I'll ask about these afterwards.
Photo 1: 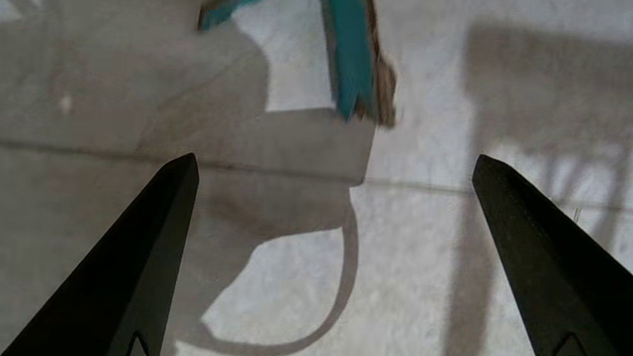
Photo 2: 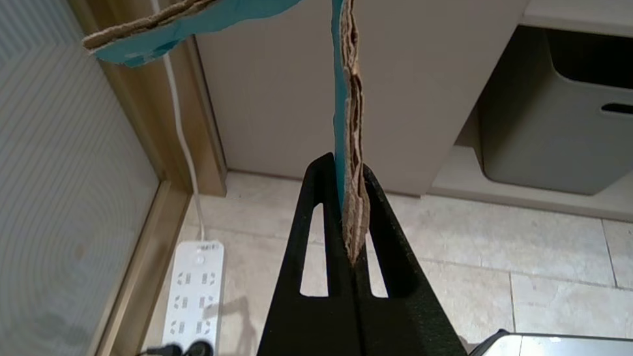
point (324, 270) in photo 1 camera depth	21.0 centimetres.
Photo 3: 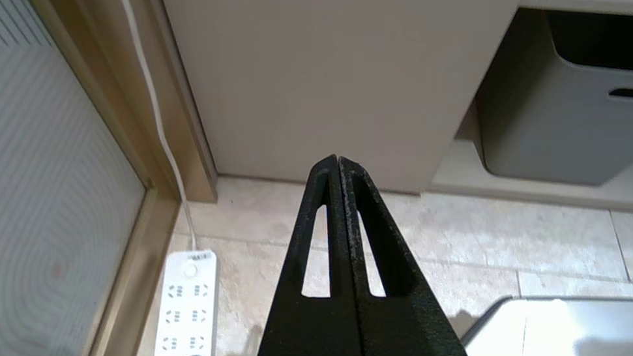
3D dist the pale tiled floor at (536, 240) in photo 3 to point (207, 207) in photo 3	61.2 centimetres.
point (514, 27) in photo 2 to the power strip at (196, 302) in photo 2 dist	61.0 centimetres.
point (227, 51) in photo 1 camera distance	17.3 centimetres.
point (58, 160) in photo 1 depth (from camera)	15.5 centimetres.
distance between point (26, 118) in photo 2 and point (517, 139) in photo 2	69.9 centimetres.
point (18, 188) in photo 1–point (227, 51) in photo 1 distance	9.4 centimetres.
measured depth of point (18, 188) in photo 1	15.1 centimetres.
